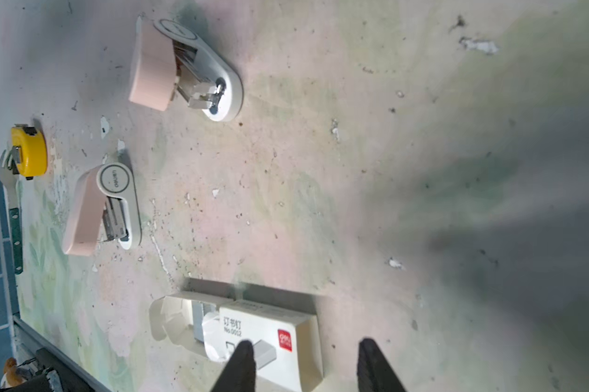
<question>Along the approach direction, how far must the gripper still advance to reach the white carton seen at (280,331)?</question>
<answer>1.5 inches.</answer>
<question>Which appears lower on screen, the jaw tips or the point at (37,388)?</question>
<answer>The point at (37,388) is lower in the photo.</answer>
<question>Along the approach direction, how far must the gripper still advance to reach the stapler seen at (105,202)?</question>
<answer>5.8 inches.</answer>
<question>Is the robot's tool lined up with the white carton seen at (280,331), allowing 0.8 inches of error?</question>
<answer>no</answer>
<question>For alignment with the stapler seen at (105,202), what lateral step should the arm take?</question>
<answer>About 5.8 inches to the left, I think.</answer>
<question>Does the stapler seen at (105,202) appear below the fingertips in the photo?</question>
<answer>No.</answer>
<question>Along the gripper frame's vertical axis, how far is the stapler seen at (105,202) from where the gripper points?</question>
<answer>You'd move 1.5 inches down.</answer>
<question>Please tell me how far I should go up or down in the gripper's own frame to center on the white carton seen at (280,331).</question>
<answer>Go 1.4 inches down.</answer>
